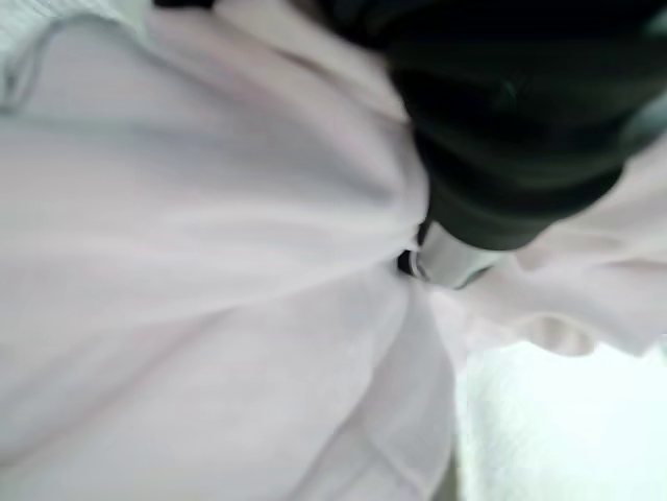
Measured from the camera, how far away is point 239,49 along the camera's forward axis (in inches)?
2.41

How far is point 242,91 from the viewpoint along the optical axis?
0.215ft

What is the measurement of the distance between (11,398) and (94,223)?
0.041 meters

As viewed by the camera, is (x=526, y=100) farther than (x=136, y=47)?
No

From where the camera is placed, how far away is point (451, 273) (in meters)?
0.089

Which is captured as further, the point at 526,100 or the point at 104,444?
the point at 104,444

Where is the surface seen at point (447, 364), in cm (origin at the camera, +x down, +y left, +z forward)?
(3.8, -4.3, 12.8)

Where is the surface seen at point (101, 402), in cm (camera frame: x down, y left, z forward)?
(2.9, 5.3, 7.1)

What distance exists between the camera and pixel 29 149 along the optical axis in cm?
6.2

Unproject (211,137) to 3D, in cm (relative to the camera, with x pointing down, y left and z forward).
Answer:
(-2.7, 2.7, 6.7)

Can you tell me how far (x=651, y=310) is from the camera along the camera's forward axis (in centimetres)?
8.3

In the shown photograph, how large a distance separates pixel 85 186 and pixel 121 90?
0.067ft

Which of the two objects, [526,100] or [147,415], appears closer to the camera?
[526,100]

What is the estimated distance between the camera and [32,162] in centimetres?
6.2

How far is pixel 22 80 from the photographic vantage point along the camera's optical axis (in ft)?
0.208

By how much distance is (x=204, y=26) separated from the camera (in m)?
0.059

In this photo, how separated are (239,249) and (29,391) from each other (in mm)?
53

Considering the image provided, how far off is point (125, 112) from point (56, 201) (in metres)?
0.022

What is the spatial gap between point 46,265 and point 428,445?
12.5cm

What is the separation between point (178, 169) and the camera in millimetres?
65

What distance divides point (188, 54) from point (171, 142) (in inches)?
0.68
